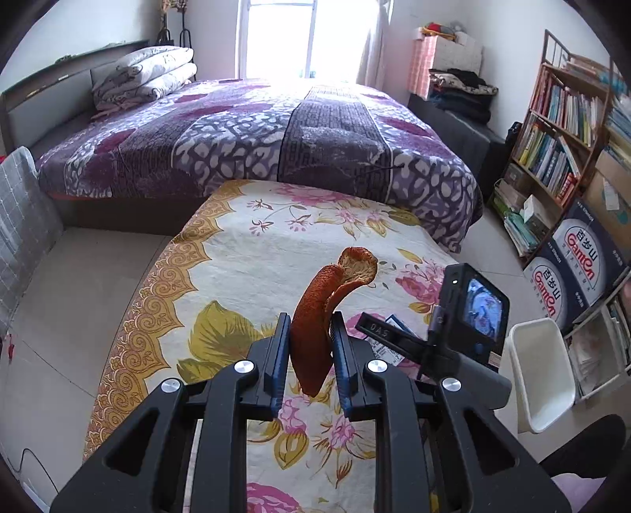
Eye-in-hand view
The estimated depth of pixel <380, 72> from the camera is 1.713 metres.
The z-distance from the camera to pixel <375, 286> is 0.366 metres.
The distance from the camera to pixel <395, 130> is 0.649 metres.
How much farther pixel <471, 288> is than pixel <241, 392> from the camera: 0.107 metres.
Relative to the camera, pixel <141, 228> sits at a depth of 0.706 metres.
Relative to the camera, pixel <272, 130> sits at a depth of 0.533 metres.
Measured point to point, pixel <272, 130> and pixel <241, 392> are 0.596 metres apart.
